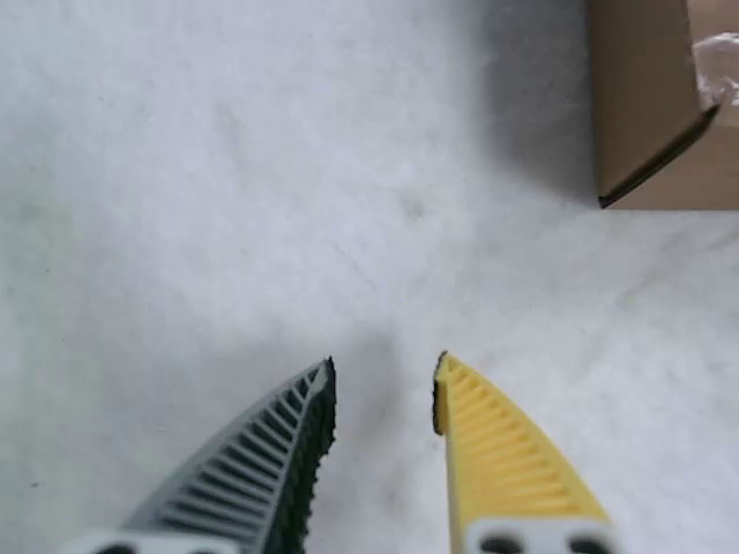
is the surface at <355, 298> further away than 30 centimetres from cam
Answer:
no
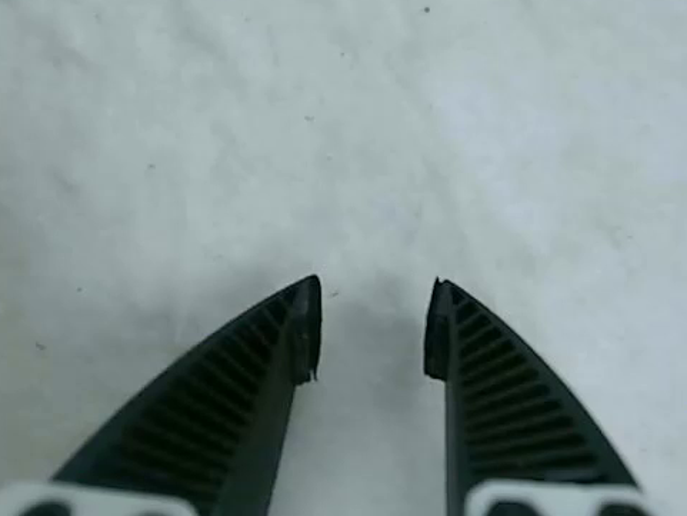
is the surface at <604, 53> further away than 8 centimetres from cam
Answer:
yes
